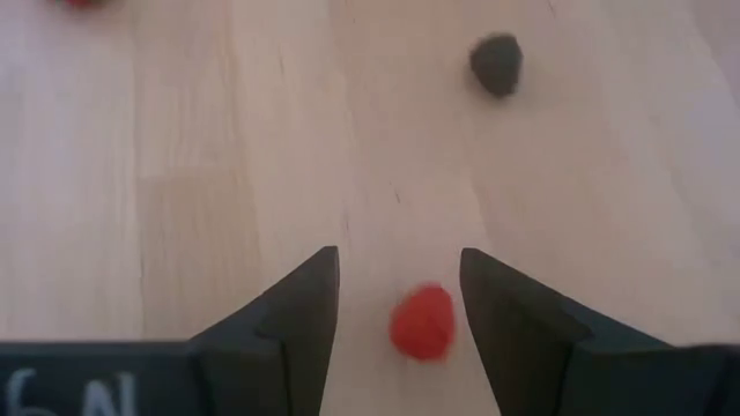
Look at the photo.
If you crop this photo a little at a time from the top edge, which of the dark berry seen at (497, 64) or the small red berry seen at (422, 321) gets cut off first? The dark berry.
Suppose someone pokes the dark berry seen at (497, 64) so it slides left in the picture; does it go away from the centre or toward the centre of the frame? Toward the centre.
